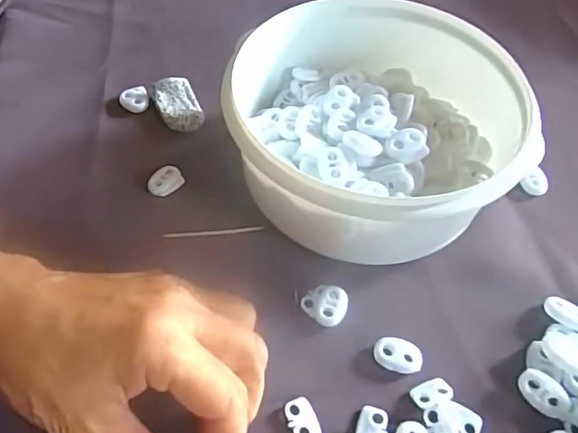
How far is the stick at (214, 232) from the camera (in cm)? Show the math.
Opposite edges: (163, 236), (265, 228)
Physical span ≈ 6.0 cm
Span in the image = sqrt((265 - 163)^2 + (236 - 228)^2) = 102 px
Focal length ≈ 540 px
Distance = focal length * physical span / span in the image = 540 * 6.0 / 102 = 31.8 cm
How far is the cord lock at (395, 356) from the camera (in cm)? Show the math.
Opposite edges: (373, 347), (423, 363)
Physical span ≈ 2.6 cm
Span in the image = sqrt((423 - 373)^2 + (363 - 347)^2) = 52 px
Distance = focal length * physical span / span in the image = 540 * 2.6 / 52 = 27.0 cm
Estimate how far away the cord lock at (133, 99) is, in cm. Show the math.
Opposite edges: (118, 99), (149, 99)
Physical span ≈ 2.2 cm
Span in the image = 149 - 118 = 31 px
Distance = focal length * physical span / span in the image = 540 * 2.2 / 31 = 38.3 cm
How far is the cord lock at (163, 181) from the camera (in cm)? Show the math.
Opposite edges: (149, 191), (181, 171)
Physical span ≈ 2.4 cm
Span in the image = sqrt((181 - 149)^2 + (191 - 171)^2) = 38 px
Distance = focal length * physical span / span in the image = 540 * 2.4 / 38 = 34.1 cm
